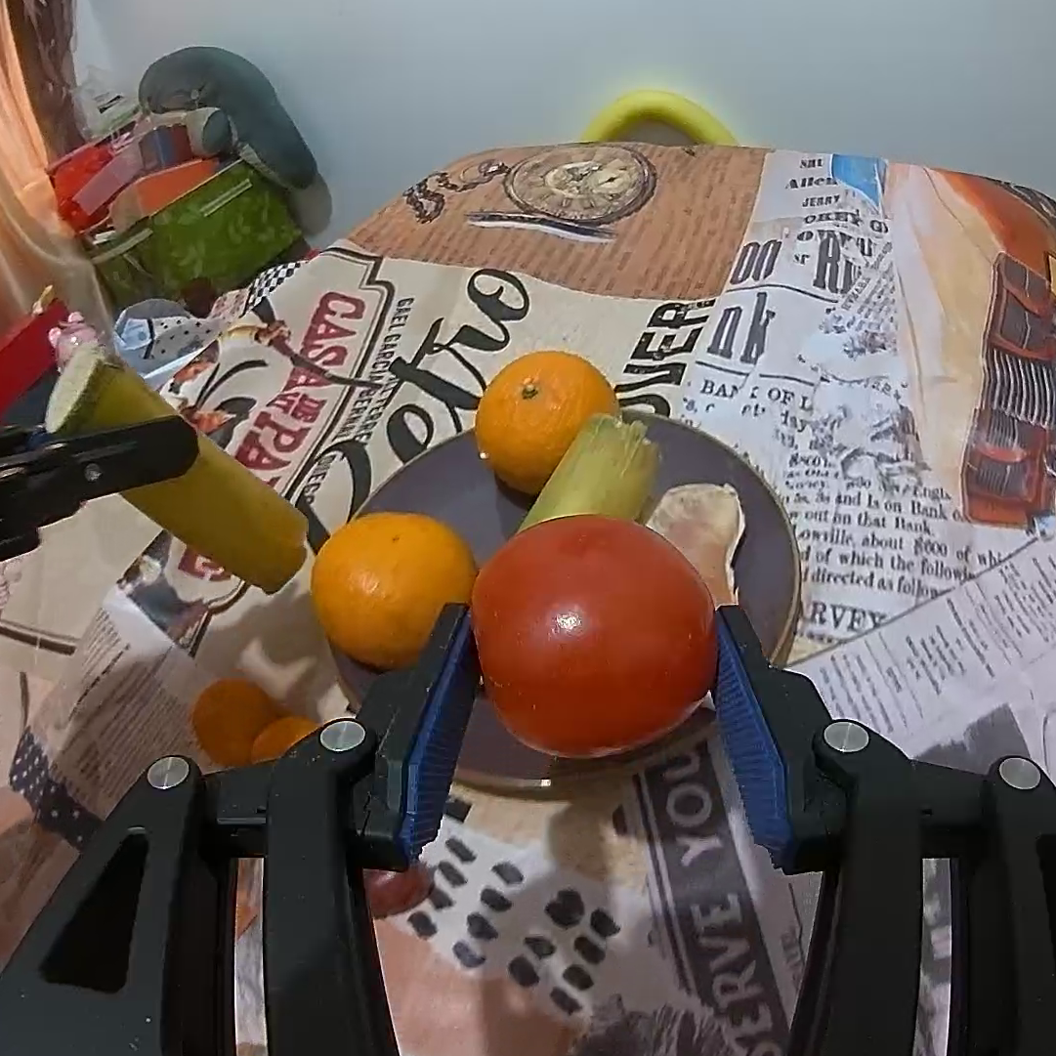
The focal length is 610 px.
The tomato at (592, 619) has a width of 4.2 cm.
Of the tomato at (592, 619) and the pale peeled fruit segment at (700, 522), the more distant from the viewpoint is the pale peeled fruit segment.
The camera sees the orange at (537, 403) at a depth of 25.4 cm.
